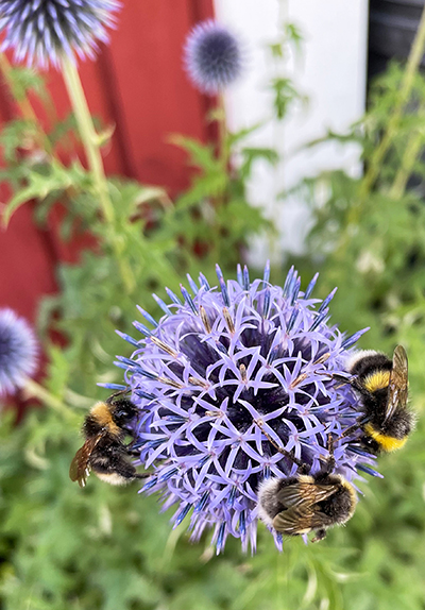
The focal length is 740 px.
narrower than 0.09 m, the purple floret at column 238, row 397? yes
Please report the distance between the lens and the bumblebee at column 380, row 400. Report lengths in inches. 4 in
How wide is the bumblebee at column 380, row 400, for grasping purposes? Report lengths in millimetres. 7 mm
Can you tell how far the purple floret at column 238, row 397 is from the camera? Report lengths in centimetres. 12 cm
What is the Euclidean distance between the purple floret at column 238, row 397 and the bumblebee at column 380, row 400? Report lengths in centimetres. 2 cm
